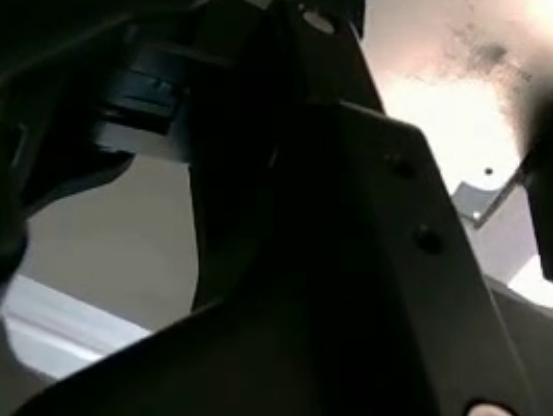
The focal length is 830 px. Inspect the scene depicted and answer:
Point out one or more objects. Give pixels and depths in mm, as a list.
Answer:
- cpu (474,49): 143 mm

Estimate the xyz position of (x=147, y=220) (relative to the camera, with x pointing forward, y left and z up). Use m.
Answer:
(0.186, 0.027, -0.003)

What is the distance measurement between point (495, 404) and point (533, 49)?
90 millimetres

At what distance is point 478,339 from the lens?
2.95 inches

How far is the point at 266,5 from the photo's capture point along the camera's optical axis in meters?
0.125

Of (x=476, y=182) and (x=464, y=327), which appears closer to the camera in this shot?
(x=464, y=327)

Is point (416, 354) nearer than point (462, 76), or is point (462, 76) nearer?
point (416, 354)

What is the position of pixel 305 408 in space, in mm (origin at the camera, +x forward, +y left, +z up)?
(73, -3, -17)

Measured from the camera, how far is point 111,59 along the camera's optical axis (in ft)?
0.344

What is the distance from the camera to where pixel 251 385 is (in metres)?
0.073

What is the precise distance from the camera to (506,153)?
155 mm

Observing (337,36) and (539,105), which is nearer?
(337,36)

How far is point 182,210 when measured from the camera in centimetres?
18.4

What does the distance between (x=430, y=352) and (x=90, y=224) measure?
0.427 feet

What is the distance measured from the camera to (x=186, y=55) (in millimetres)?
109

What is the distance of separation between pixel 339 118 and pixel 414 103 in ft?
0.192

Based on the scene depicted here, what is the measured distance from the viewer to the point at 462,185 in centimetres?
16.1

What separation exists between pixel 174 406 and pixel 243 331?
0.012 meters
